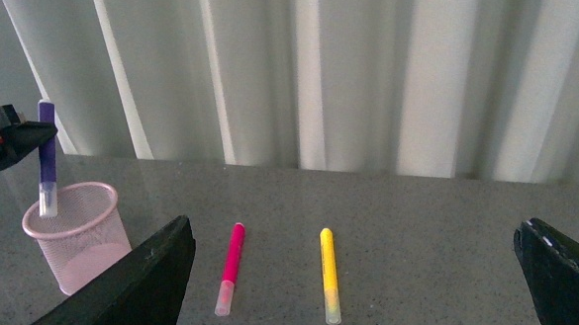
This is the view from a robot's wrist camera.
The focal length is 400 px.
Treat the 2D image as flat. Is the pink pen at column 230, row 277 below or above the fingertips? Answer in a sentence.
The pink pen at column 230, row 277 appears below the fingertips in the 2D image.
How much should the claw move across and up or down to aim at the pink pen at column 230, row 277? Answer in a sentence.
For a straight-on approach to the pink pen at column 230, row 277, shift the end effector 10.8 centimeters to the left and 28.8 centimeters down.
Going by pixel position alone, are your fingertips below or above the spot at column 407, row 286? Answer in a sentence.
In the picture, the fingertips are above the spot at column 407, row 286.
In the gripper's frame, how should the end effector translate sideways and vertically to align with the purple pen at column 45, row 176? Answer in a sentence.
Aligning the claw with the purple pen at column 45, row 176 in gripper coordinates takes 29.4 centimeters to the left and 16.7 centimeters down.
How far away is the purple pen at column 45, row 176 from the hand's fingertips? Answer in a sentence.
From the end effector fingertips to the purple pen at column 45, row 176 it is 42.5 centimeters.
